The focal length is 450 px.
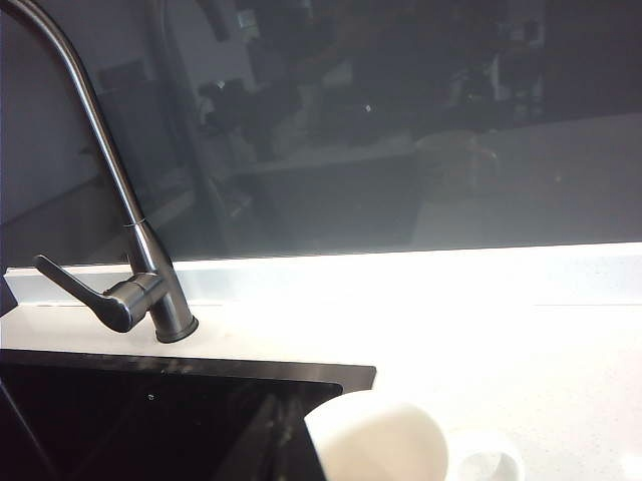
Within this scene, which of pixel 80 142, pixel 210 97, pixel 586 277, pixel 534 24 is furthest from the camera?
pixel 80 142

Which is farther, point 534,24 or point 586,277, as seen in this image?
point 586,277

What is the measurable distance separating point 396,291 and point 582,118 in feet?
0.755

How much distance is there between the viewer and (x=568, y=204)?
41.1 cm

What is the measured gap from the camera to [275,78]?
1.451 ft

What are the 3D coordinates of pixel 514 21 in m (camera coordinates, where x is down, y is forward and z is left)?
(-0.173, 0.363, -0.148)

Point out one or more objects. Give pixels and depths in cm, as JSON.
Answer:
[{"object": "mug", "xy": [376, 441], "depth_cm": 25.4}, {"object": "faucet", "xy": [150, 301], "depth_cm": 48.3}]

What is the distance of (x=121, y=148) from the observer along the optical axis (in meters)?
0.533

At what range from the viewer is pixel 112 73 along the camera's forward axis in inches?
19.34

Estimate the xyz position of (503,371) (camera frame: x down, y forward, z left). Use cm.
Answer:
(10.8, 37.5, -14.4)

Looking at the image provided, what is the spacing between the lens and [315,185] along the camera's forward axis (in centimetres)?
48.0

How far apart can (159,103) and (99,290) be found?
11.72 inches

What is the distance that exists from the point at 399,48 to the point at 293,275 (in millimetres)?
260

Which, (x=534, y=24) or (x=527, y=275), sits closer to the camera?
(x=534, y=24)

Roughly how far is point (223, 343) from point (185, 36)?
31.8cm

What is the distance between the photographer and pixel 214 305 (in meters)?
0.580

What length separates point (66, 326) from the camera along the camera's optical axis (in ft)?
1.997

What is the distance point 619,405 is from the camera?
1.054 feet
